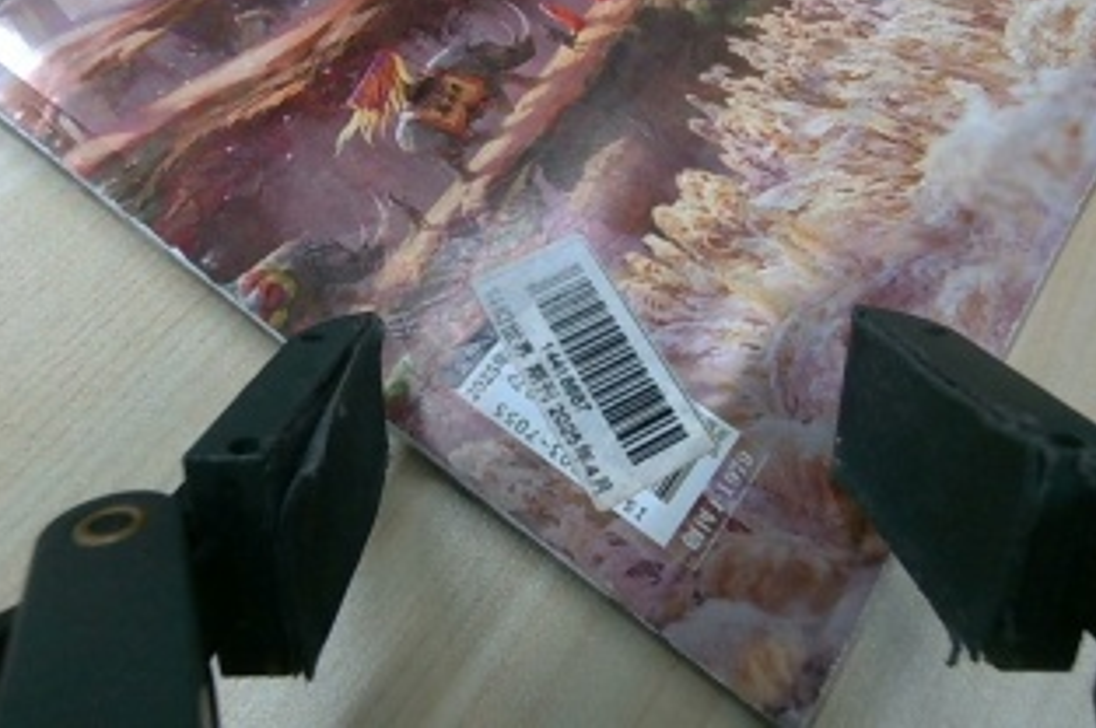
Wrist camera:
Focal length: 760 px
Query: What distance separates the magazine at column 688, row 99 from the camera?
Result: That's 13.8 cm.
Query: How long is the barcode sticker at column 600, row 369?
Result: Around 4.0 cm, longest side.
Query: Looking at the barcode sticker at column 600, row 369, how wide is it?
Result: Looks like 2.0 cm.
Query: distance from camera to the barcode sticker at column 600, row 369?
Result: That's 11.5 cm.
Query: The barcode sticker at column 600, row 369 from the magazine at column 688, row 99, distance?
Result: It's about 5.6 cm.
